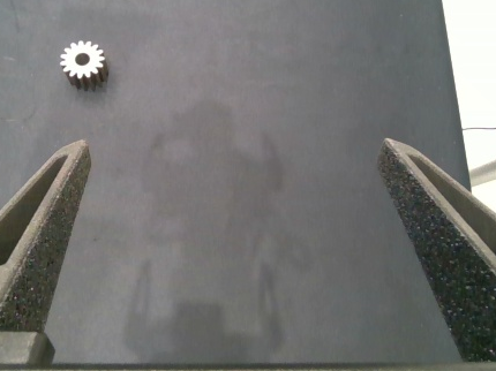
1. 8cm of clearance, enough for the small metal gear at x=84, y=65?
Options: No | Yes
Yes
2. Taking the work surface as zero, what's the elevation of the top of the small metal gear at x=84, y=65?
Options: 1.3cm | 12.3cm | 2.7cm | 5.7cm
2.7cm
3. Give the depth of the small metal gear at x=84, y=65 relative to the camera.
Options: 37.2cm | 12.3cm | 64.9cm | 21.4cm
37.2cm
